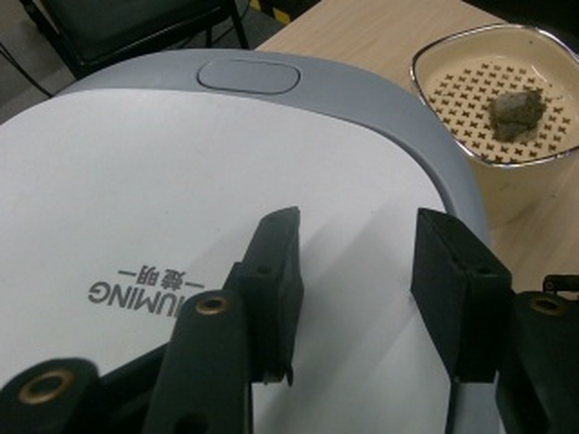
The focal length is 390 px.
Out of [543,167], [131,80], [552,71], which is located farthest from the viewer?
[552,71]

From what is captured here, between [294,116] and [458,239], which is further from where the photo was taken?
[294,116]

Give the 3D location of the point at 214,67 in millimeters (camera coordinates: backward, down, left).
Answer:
(-163, -61, 30)

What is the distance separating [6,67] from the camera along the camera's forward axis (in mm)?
1565

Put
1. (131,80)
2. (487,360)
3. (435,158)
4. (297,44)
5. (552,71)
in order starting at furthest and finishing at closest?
(297,44) → (552,71) → (131,80) → (435,158) → (487,360)

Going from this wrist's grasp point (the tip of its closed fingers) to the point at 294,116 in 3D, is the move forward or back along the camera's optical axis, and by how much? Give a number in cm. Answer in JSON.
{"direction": "forward", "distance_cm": 3.5}

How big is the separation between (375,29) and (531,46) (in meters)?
0.247

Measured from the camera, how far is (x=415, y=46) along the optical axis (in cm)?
51.0

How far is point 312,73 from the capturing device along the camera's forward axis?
16.0cm

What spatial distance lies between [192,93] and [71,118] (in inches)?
1.87

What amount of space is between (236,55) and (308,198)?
7.8 centimetres

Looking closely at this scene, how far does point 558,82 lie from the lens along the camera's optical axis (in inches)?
12.71

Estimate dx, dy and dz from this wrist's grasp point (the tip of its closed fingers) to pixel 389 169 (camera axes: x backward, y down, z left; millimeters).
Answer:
(-21, -24, -16)

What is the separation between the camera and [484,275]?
0.069 m

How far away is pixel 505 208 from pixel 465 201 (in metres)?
0.249

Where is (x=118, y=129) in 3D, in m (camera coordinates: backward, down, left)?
(-0.152, -0.033, 0.064)

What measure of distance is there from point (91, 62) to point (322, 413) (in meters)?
1.044

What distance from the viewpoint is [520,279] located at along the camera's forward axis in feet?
1.160

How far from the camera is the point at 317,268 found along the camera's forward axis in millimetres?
114

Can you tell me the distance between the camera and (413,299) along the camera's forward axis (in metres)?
0.106

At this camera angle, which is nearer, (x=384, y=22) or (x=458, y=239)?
(x=458, y=239)

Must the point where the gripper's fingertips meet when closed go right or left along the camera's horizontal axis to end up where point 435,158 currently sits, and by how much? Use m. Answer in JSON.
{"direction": "right", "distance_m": 0.030}

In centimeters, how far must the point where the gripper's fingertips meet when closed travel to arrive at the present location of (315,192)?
2.7

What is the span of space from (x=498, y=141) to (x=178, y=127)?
0.265 m

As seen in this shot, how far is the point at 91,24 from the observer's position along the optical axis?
97.3 centimetres

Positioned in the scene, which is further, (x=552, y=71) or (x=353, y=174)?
(x=552, y=71)

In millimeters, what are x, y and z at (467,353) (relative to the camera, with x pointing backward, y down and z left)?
(-74, 27, -35)
